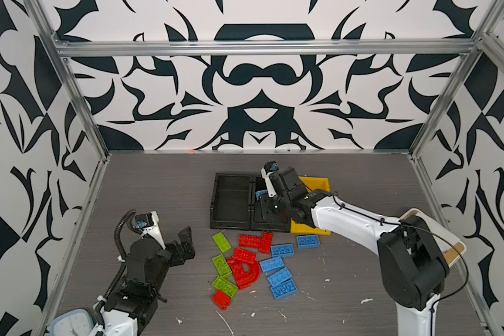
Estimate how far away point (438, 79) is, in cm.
104.7
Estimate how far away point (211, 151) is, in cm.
128.5
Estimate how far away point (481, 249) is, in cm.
92.1
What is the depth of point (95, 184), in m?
1.21
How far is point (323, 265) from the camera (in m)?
0.96
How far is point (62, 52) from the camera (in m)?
0.95
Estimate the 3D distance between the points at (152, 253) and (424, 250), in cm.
48.2
